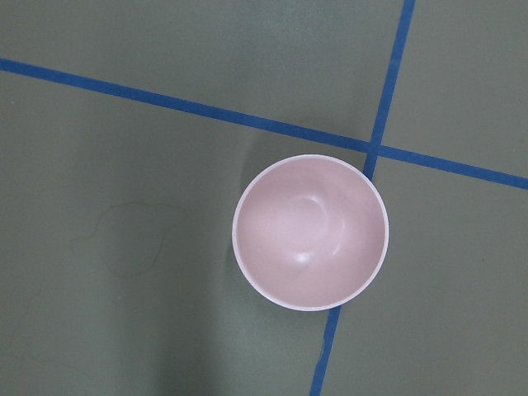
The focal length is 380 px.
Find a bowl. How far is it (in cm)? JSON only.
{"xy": [309, 233], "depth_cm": 34.9}
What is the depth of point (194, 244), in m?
0.356
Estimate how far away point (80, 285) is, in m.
0.355
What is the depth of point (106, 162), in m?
0.346
